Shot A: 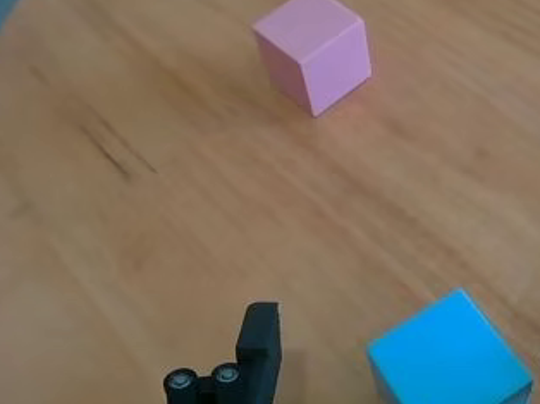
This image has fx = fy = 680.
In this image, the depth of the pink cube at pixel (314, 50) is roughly 23.6 cm.
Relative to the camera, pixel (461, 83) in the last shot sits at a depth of 25.3 cm.
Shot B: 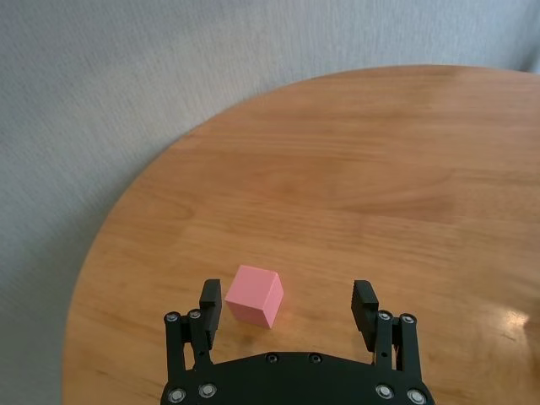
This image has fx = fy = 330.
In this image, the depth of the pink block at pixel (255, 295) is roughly 22.9 cm.
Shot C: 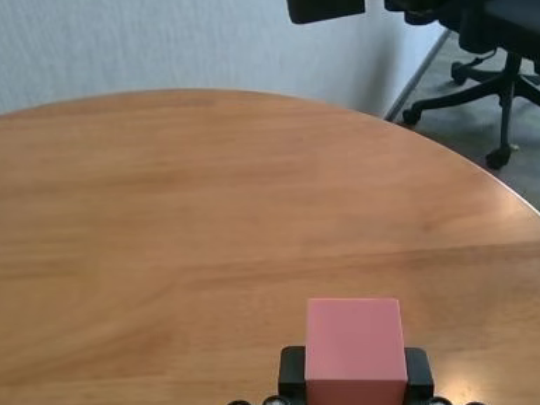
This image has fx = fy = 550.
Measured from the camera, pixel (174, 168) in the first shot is 25.8 cm away.
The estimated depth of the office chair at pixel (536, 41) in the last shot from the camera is 130.0 cm.
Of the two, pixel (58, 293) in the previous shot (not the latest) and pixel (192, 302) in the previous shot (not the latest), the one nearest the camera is pixel (192, 302) in the previous shot (not the latest).
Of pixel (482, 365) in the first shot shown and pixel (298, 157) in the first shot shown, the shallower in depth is pixel (482, 365) in the first shot shown.
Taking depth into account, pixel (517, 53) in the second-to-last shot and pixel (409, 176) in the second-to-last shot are 132.1 cm apart.
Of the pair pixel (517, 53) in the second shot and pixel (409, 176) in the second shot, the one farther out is pixel (517, 53) in the second shot.
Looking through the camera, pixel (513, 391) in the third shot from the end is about 15.5 cm away.
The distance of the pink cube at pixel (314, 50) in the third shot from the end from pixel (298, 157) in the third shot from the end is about 3.9 cm.
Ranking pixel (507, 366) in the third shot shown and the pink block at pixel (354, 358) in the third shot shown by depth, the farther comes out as pixel (507, 366) in the third shot shown.
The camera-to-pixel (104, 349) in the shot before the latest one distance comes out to 25.5 cm.
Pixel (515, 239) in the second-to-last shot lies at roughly 25.4 cm from the camera.
